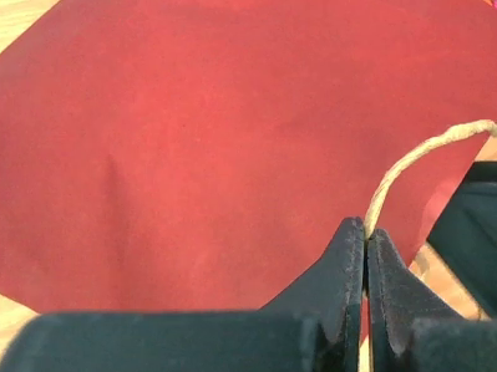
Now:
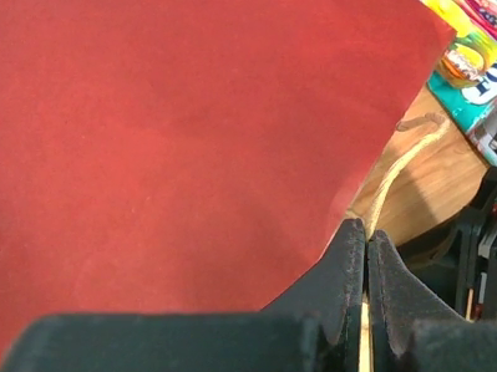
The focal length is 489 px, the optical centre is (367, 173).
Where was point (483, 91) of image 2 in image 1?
out of view
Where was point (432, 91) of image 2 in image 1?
out of view
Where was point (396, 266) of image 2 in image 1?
on the gripper
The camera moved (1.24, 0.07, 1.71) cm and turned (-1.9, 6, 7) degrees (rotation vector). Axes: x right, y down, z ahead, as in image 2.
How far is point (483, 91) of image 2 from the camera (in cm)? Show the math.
Match in image 1: out of view, so can't triangulate
Depth: about 45.8 cm
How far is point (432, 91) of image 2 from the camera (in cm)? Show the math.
Match in image 1: out of view, so can't triangulate
Depth: about 45.9 cm
